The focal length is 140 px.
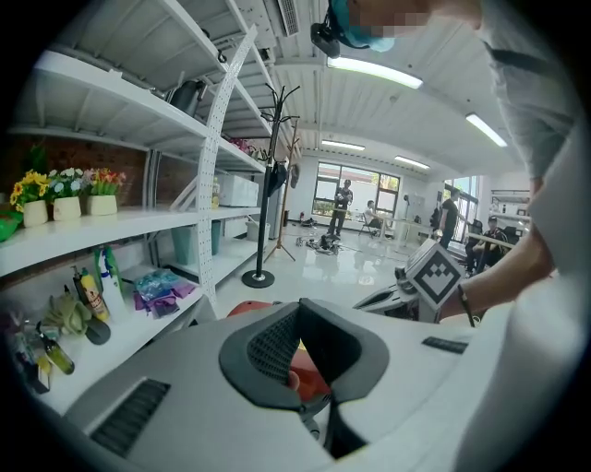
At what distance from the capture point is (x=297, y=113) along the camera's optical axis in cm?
264.3

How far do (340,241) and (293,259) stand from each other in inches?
73.42

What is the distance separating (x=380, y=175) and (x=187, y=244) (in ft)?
18.824

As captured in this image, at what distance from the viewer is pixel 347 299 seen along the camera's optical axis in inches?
42.48

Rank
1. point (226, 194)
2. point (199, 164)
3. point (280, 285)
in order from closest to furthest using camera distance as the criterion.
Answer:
point (199, 164) < point (226, 194) < point (280, 285)

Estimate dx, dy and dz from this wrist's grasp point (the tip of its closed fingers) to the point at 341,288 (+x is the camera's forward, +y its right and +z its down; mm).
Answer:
(1136, 403, 456)

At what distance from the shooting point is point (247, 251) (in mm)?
1350

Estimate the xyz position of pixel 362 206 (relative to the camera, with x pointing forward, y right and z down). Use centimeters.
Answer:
(476.9, 235.4, -102.7)

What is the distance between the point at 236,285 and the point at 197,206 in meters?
0.731

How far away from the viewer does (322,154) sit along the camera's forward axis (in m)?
4.468

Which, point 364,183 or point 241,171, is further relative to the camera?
point 364,183

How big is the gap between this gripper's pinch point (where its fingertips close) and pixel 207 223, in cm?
76.1

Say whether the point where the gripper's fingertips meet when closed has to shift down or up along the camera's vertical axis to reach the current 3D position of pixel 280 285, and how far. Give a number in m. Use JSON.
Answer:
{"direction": "down", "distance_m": 0.391}

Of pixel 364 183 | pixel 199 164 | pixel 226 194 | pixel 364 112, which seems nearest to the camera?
pixel 199 164

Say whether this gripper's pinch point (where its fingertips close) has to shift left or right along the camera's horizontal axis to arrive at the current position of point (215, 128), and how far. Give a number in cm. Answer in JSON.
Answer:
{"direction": "left", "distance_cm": 43.3}

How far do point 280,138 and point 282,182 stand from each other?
3272mm

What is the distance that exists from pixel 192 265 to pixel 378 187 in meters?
5.582

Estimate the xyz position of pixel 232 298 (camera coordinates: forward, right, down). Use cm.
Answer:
(89.5, -47.4, 45.8)

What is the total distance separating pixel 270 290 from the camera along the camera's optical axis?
42.15 inches

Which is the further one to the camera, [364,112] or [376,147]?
[376,147]

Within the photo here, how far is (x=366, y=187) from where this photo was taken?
4598 millimetres

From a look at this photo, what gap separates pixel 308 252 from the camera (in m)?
2.157

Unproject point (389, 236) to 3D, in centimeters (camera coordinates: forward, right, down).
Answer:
(513.2, 375.3, 6.5)

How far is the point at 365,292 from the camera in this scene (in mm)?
1199

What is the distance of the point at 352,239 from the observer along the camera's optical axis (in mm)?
3662

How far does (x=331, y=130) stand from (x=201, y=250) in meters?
3.805

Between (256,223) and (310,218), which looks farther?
(310,218)
